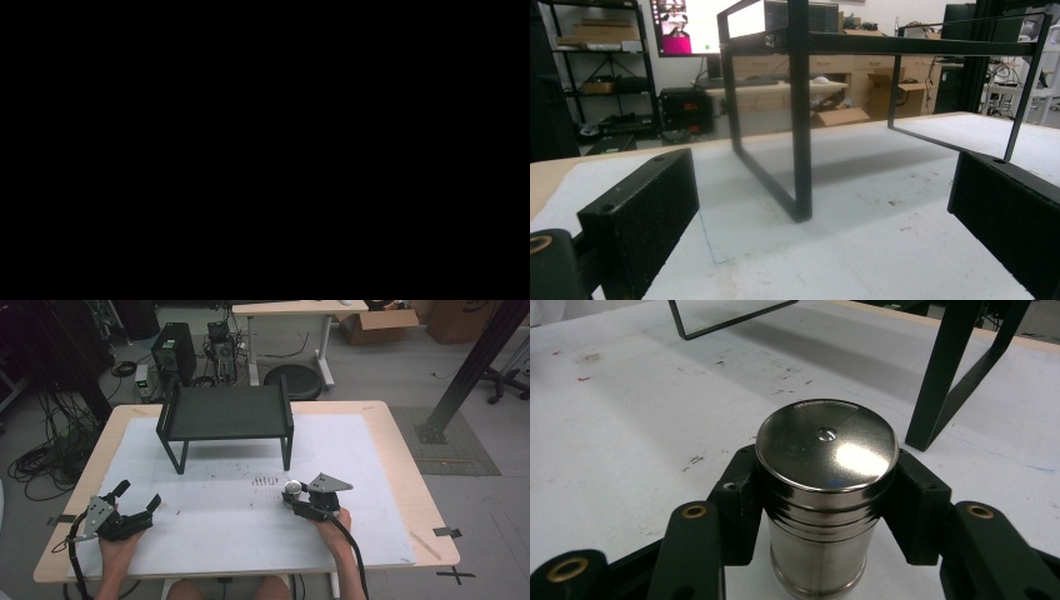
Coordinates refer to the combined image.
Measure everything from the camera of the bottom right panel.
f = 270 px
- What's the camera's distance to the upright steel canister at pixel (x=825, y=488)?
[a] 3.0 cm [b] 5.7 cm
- [b] 5.7 cm
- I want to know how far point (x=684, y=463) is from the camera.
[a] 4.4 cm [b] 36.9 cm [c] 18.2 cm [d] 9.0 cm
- [c] 18.2 cm
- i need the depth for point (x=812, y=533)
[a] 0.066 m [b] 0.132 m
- [a] 0.066 m
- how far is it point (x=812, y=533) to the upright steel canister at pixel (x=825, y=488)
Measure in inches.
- 0.6 in
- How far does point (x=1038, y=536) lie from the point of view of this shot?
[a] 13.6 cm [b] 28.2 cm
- [a] 13.6 cm
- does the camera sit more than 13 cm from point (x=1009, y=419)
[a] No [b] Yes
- [b] Yes
